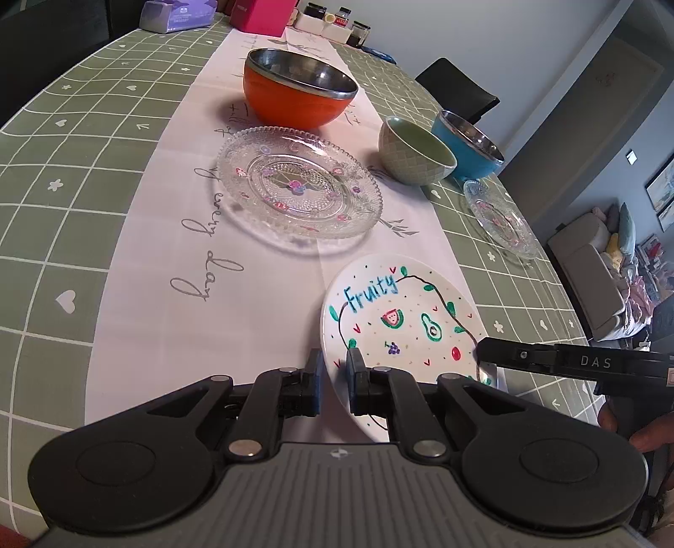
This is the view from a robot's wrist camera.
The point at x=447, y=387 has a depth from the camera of 8.7 cm.
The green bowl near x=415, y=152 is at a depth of 29.7 cm.
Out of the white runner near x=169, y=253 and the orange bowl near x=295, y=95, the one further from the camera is the orange bowl.
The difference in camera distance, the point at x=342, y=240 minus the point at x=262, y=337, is 7.5 cm.
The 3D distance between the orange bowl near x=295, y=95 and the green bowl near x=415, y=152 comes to 13.3 cm.
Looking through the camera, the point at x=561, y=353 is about 16.3 cm away.
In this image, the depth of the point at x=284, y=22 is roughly 58.3 cm.
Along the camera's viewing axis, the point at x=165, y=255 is 17.5 cm out.
